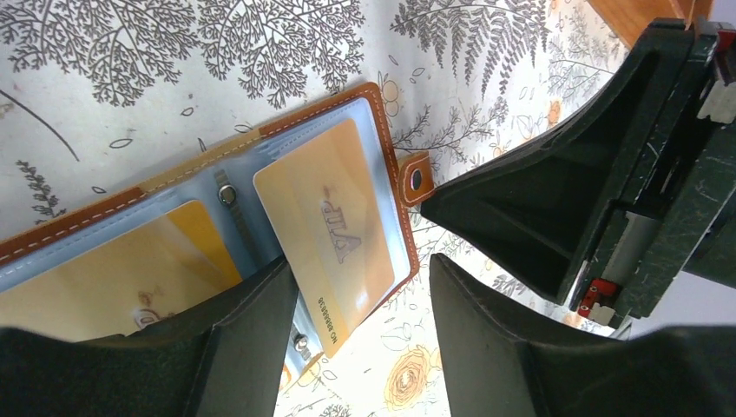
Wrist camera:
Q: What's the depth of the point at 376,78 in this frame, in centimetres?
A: Roughly 16.8 cm from the viewpoint.
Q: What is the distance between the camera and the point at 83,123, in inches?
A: The camera is 4.0 in from the point at 83,123.
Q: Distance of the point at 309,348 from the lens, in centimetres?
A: Estimated at 16.1 cm.
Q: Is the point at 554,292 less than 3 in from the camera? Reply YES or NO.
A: NO.
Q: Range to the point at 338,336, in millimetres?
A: Depth: 156 mm.
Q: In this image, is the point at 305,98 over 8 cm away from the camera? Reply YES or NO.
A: YES.
